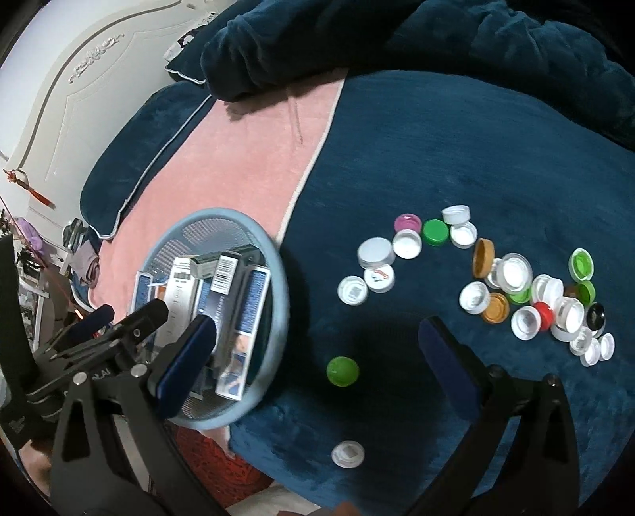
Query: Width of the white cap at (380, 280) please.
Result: In reality, the white cap at (380, 280) is 3.0 cm wide.
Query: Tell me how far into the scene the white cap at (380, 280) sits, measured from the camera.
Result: The white cap at (380, 280) is at a depth of 23.7 cm.
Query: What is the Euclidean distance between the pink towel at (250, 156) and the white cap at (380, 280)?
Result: In the real scene, the pink towel at (250, 156) and the white cap at (380, 280) are separated by 31.6 cm, point to point.
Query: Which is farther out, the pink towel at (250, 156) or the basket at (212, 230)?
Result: Comparing the basket at (212, 230) and the pink towel at (250, 156), the more distant object is the pink towel.
